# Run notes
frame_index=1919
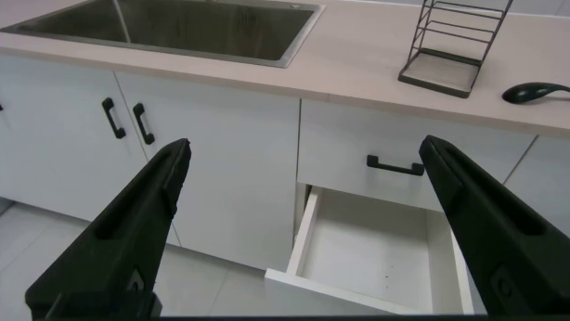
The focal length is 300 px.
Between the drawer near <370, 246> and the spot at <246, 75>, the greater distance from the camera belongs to the drawer near <370, 246>.
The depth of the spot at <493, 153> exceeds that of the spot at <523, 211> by 43 centimetres.
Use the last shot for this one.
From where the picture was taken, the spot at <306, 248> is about 67 centimetres away.
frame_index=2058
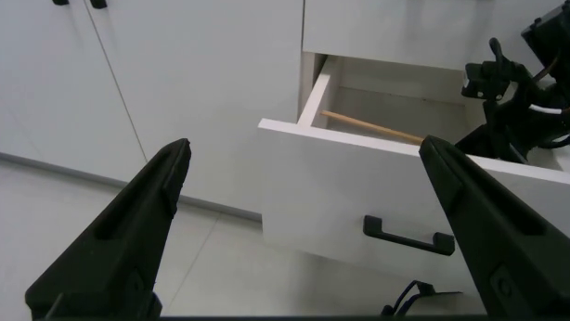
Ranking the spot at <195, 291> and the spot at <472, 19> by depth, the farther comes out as the spot at <195, 291>.
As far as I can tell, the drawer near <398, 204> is 35 centimetres from the camera.
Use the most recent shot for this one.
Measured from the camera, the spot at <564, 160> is 36 centimetres away.
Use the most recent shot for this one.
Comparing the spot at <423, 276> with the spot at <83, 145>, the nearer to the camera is the spot at <423, 276>.
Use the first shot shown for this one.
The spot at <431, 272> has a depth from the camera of 70 centimetres.
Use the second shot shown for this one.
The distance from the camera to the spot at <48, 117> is 73 centimetres.
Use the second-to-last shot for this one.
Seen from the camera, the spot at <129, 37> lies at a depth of 102 centimetres.
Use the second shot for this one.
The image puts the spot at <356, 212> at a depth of 37 centimetres.
